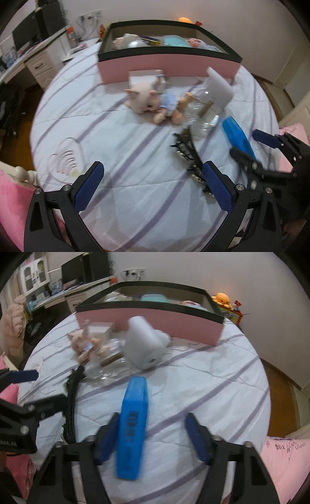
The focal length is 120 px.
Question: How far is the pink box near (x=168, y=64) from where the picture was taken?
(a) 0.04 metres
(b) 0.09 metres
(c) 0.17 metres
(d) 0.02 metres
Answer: (c)

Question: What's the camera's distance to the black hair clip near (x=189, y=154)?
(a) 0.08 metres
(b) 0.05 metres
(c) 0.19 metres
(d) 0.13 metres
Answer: (d)

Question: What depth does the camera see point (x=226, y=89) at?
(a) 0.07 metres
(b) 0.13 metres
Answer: (b)

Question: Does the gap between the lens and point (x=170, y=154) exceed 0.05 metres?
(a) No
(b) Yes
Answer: (b)

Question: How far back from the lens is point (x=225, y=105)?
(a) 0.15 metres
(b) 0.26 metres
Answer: (a)

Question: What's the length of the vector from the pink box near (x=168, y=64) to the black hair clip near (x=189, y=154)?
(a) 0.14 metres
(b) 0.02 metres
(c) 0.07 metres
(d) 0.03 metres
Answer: (a)

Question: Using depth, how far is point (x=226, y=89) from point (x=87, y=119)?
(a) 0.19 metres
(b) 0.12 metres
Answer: (a)

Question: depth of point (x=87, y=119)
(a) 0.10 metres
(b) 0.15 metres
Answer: (b)

